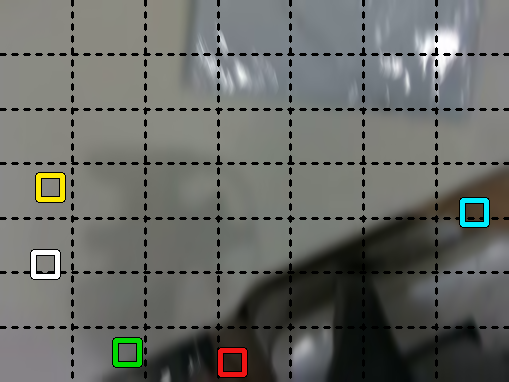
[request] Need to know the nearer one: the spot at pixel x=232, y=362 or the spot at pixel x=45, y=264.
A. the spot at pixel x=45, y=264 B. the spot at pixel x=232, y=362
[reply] A
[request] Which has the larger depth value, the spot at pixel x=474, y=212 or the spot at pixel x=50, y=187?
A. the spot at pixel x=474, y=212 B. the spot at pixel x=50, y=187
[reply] A
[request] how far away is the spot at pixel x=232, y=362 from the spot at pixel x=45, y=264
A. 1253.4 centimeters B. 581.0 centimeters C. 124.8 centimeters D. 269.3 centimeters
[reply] C
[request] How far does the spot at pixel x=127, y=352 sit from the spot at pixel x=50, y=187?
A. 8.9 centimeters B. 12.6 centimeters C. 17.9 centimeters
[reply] C
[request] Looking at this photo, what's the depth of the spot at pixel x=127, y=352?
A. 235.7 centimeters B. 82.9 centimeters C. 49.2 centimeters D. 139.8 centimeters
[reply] C
